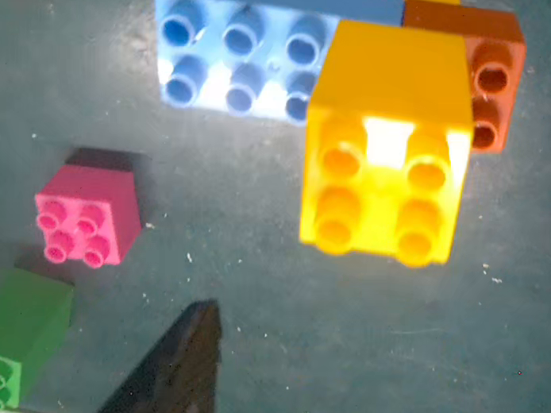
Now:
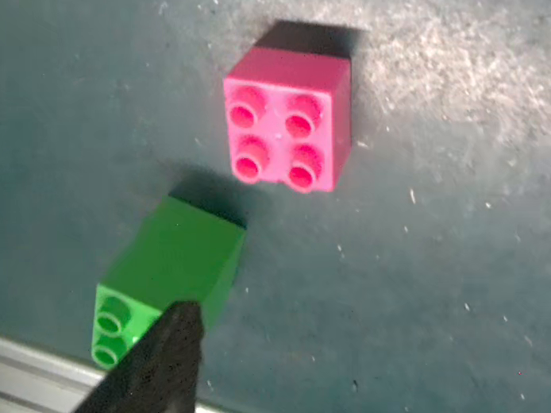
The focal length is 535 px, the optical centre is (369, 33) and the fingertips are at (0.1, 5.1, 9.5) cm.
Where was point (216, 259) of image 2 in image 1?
[50, 310]
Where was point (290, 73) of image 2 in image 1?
[86, 187]
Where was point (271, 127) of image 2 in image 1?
[70, 226]
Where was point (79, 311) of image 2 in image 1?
out of view
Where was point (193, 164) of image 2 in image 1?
[29, 243]
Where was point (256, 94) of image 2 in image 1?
[58, 205]
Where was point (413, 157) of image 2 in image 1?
[185, 231]
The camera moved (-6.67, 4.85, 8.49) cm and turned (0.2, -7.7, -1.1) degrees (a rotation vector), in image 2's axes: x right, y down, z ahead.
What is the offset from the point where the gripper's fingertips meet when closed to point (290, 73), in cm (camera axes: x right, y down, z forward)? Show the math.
Same point in image 1: (86, 187)
Lens distortion: small
Without the rotation = (86, 187) rotated by (-0.2, 7.7, 1.1) degrees = (169, 175)
Disparity in x = 169 − 290 = -121 px
Pixels from centre = 169 − 369 = -200 px
Depth = (focal length × move right − pixels from centre × move ahead) ÷ disparity = (535 × (-6.67) − (-200) × 8.49) ÷ (-121) = (-3568.45 − (-1698)) ÷ (-121) = -1870.45 ÷ (-121) = 15.5 cm
Right of the camera = (x − centre x) × depth ÷ focal length = (290 − 369) × 15.5 ÷ 535 = -2.3 cm
Down from the camera = (y − centre y) × depth ÷ focal length = (73 − 33) × 15.5 ÷ 535 = 1.2 cm
Offset = (right, down, depth) − fingertips = (-2.3, 1.2, 15.5) − (0.1, 5.1, 9.5) = (-2.4, -3.9, 6.0) cm
Between the fingers? no
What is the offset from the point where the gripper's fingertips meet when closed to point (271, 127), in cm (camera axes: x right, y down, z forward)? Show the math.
Same point in image 1: (70, 226)
Lens distortion: small
Without the rotation = (70, 226) rotated by (-0.2, 7.7, 1.1) degrees = (155, 211)
Disparity in x = 155 − 271 = -116 px
Pixels from centre = 155 − 369 = -214 px
Depth = (focal length × move right − pixels from centre × move ahead) ÷ disparity = (535 × (-6.67) − (-214) × 8.49) ÷ (-116) = (-3568.45 − (-1816.86)) ÷ (-116) = -1751.59 ÷ (-116) = 15.1 cm
Right of the camera ≈ -2.8 cm
Down from the camera ≈ 2.5 cm
Offset = (right, down, depth) − fingertips = (-2.8, 2.5, 15.1) − (0.1, 5.1, 9.5) = (-2.9, -2.6, 5.6) cm
Between the fingers? no
